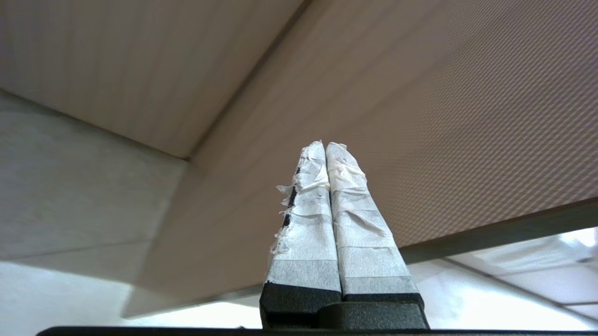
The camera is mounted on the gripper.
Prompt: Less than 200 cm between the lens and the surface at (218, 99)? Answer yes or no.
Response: Yes.

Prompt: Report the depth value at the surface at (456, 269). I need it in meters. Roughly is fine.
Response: 1.51 m.

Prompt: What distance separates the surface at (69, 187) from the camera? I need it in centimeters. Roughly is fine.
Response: 70 cm.

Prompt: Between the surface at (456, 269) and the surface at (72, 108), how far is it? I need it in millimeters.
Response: 1676 mm.

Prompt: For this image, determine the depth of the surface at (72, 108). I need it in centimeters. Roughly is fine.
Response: 69 cm.

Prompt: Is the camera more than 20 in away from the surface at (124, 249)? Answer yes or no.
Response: Yes.

